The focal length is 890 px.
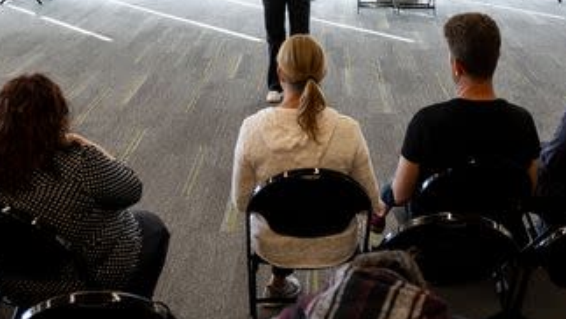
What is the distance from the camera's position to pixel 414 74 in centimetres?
749

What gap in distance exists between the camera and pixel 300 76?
134 inches

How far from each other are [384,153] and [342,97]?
134 cm

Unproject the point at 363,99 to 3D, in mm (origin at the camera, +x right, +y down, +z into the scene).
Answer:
(617, -464, 6749)

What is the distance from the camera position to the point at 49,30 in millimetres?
9443

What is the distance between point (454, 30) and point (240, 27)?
652 cm

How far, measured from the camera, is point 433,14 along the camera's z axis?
1026 centimetres

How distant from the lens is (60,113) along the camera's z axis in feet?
9.21

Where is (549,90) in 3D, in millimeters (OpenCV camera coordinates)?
(2127, -554, 7006)

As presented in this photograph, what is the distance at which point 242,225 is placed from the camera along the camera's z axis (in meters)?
4.53

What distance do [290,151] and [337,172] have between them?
32 cm

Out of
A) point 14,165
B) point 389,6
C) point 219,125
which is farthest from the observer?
point 389,6

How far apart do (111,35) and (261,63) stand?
6.67 ft

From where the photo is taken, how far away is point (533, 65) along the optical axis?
7.78 m

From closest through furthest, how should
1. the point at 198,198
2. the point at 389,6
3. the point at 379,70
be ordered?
1. the point at 198,198
2. the point at 379,70
3. the point at 389,6

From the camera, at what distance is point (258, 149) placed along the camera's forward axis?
10.7ft

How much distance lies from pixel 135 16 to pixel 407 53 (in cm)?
353

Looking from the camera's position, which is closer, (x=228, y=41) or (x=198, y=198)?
(x=198, y=198)

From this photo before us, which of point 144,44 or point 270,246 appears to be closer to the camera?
point 270,246

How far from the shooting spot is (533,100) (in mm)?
6708

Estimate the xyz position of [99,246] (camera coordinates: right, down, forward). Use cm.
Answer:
(-59, 28, 292)

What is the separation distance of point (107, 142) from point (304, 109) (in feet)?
9.52

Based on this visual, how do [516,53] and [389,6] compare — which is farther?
[389,6]
